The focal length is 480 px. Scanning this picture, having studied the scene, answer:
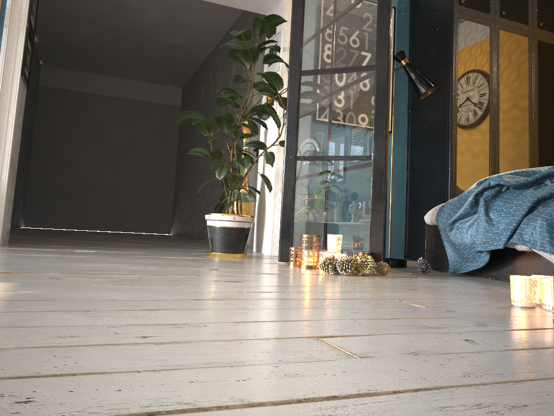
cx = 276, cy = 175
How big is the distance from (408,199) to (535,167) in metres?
1.18

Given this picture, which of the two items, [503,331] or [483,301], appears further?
[483,301]

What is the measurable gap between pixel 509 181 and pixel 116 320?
2.24m

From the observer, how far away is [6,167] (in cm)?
325

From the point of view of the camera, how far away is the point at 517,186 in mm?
2560

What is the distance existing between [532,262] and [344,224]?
100 centimetres

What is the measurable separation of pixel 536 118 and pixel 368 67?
2.38 m

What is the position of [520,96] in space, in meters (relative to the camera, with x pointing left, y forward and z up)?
(-2.22, 4.37, 0.72)

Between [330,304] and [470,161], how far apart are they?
311cm

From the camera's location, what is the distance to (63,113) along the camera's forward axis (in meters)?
9.00

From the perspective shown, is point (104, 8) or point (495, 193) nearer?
point (495, 193)

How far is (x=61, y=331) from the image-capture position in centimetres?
87

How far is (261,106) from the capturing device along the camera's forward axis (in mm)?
3359

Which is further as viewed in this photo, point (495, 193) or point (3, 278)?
point (495, 193)

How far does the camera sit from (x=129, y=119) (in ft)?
31.0

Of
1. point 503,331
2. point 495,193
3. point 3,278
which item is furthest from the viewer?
point 495,193

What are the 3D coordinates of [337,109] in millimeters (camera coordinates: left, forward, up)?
(-373, 2957, 405)

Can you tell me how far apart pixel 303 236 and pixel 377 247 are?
1.42 feet

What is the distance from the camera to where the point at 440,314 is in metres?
1.31

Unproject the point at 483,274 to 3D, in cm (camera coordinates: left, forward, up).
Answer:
(-116, 269, -56)

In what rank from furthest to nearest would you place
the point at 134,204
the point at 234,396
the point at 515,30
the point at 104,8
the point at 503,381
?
the point at 134,204
the point at 104,8
the point at 515,30
the point at 503,381
the point at 234,396

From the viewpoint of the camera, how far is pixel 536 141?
14.4 feet

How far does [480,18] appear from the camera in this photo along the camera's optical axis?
425 cm
